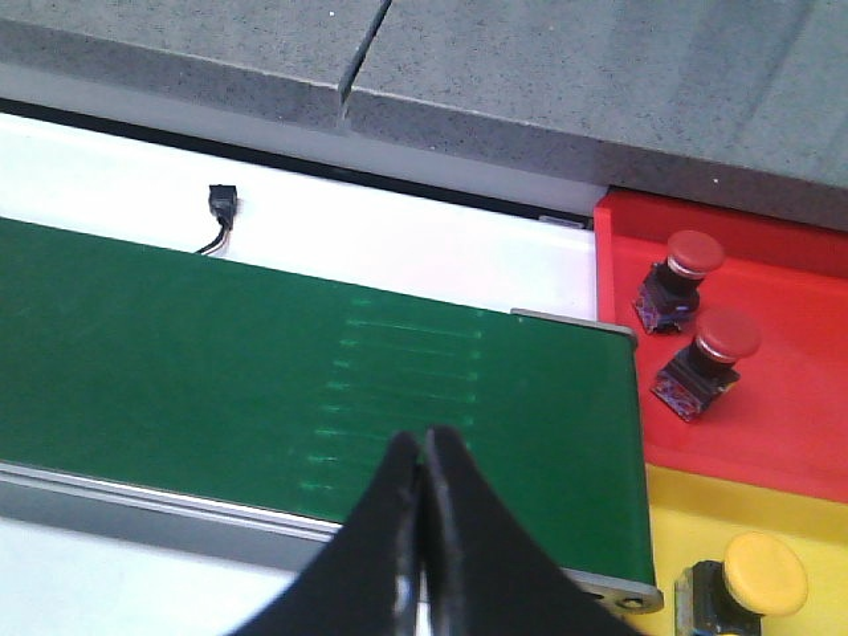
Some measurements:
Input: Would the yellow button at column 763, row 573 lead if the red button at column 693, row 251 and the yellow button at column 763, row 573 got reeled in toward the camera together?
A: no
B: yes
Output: B
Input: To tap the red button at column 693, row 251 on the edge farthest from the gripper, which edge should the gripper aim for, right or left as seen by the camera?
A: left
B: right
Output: B
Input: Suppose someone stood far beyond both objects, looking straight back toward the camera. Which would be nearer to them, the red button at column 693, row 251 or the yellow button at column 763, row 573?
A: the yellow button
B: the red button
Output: B
